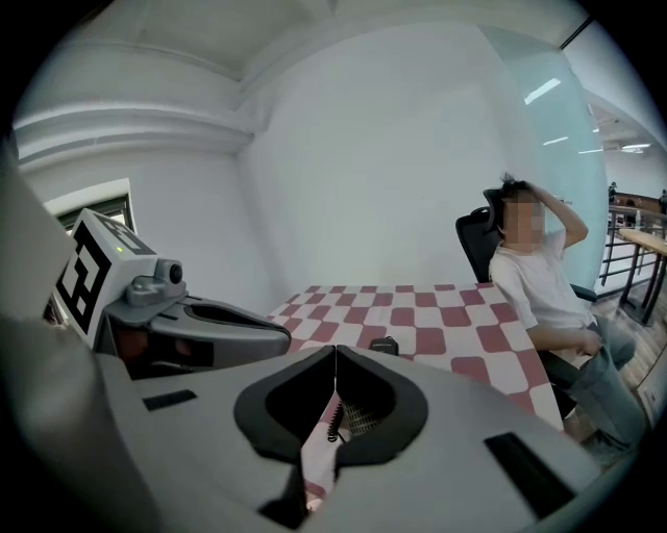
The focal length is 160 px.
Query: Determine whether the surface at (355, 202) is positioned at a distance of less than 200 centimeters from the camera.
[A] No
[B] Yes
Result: B
